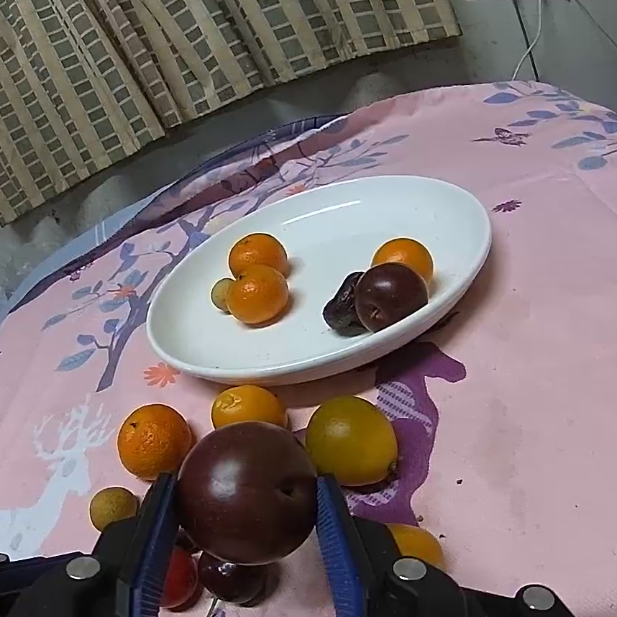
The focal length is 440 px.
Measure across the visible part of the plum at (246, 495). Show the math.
True size ~ 4.1 cm
Endpoints: (246, 422), (246, 565)
Size in pixels = 565 - 422 = 143 px
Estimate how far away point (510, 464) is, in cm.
15.9
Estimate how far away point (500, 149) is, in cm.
37.5
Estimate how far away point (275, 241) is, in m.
0.333
